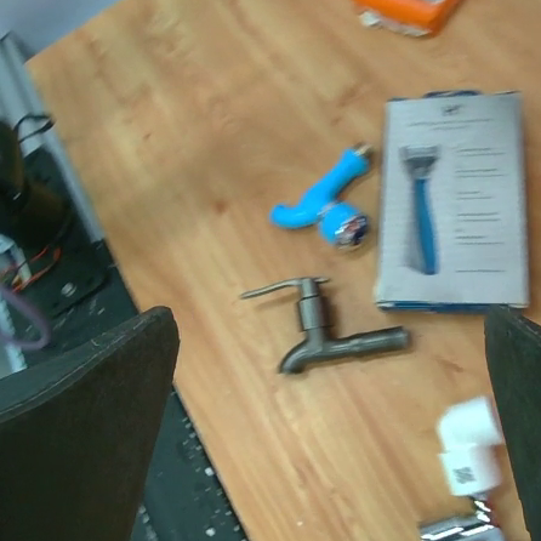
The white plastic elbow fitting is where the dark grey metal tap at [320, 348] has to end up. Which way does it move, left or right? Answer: right
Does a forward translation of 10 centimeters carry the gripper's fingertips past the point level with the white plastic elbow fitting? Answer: yes
